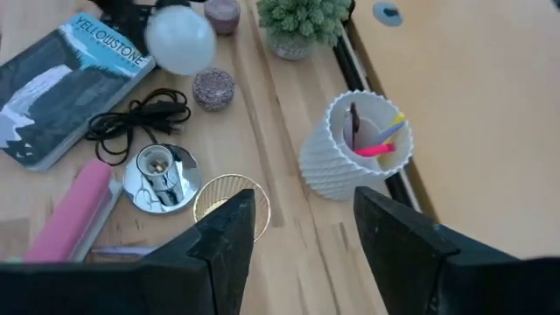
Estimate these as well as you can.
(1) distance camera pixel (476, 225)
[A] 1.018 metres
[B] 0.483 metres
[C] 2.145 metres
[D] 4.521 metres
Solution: [B]
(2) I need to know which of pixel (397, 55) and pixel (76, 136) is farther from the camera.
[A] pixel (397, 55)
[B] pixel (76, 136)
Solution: [A]
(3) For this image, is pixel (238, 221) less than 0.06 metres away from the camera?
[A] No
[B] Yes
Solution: [A]
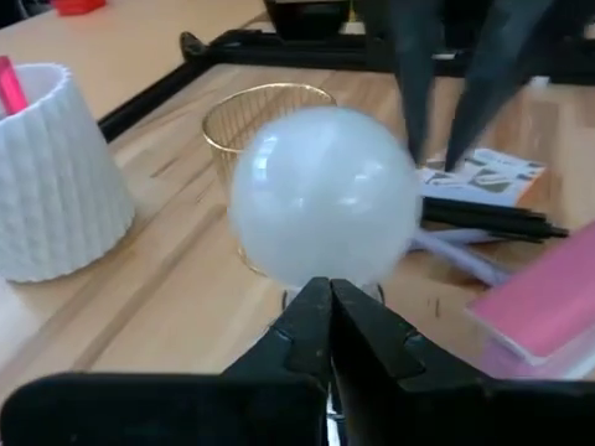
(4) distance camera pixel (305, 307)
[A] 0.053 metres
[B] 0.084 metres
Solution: [B]
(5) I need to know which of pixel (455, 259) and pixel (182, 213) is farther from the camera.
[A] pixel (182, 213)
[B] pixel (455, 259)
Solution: [A]
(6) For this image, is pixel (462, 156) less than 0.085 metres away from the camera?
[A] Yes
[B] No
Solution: [B]
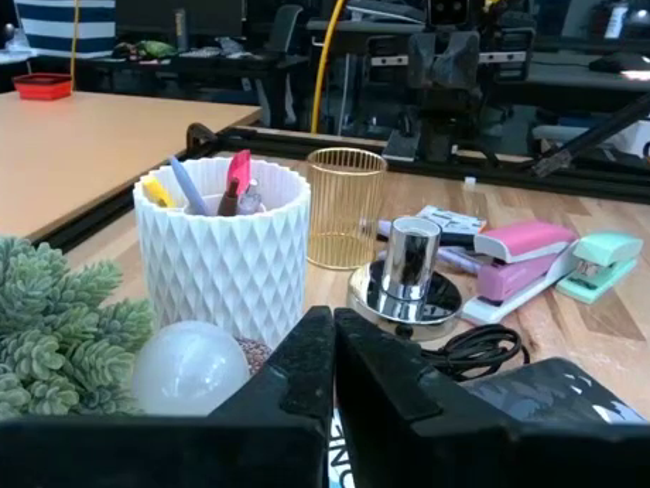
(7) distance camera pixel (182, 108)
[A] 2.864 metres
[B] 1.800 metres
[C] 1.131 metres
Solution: [C]
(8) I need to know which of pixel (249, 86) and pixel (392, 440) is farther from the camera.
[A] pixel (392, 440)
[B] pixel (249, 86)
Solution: [B]
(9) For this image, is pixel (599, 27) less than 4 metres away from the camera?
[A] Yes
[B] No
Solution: [A]
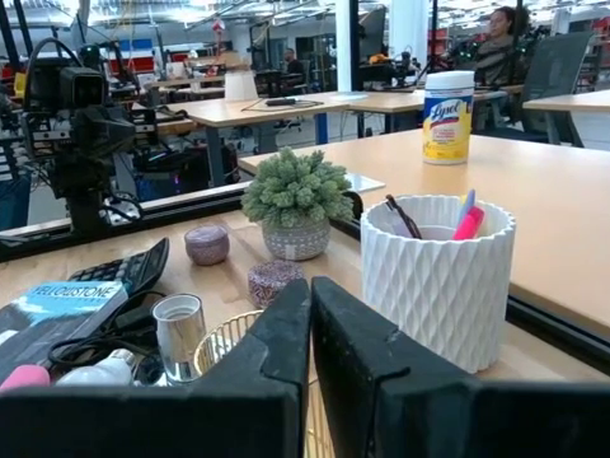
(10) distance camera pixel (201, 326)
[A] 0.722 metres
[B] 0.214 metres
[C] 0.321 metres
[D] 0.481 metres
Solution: [C]
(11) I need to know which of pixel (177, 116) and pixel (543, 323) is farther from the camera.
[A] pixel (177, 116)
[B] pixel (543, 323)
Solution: [A]
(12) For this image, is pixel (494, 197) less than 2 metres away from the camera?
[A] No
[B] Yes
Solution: [B]
